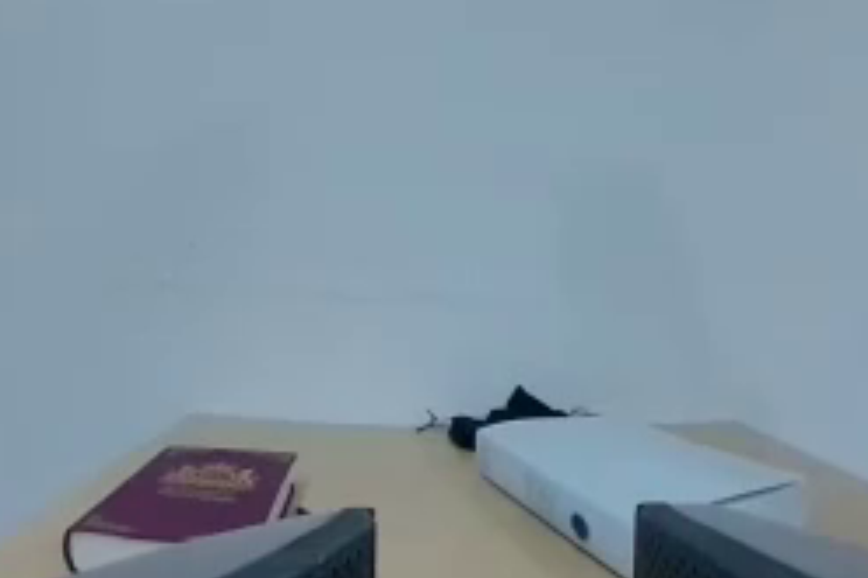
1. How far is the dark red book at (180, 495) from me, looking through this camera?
409 millimeters
